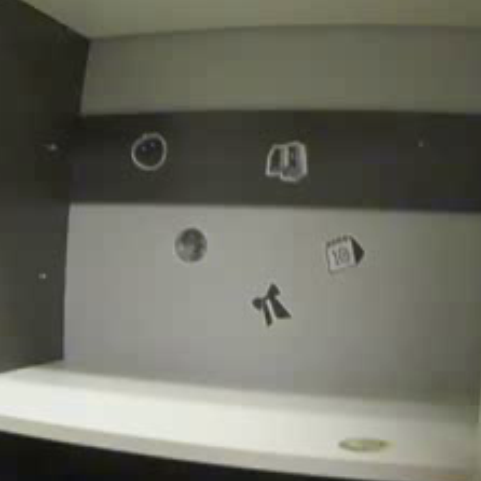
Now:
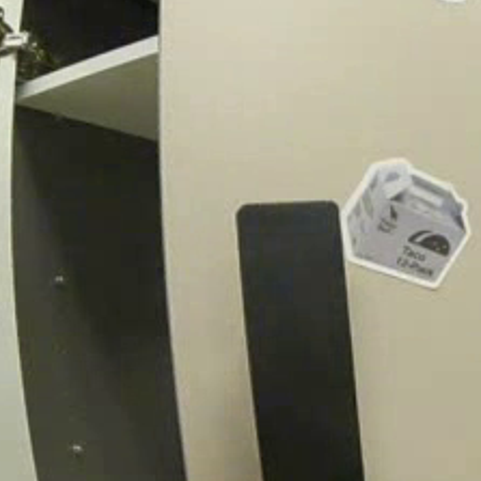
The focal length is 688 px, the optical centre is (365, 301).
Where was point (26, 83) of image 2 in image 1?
out of view
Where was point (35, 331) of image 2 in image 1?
out of view
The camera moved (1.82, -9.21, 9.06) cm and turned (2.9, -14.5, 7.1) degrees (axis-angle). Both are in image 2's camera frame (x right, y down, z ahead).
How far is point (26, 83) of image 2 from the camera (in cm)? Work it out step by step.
Same point in image 1: out of view, so can't triangulate
Depth: about 48.3 cm
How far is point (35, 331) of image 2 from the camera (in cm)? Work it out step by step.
Same point in image 1: out of view, so can't triangulate
Depth: about 49.2 cm
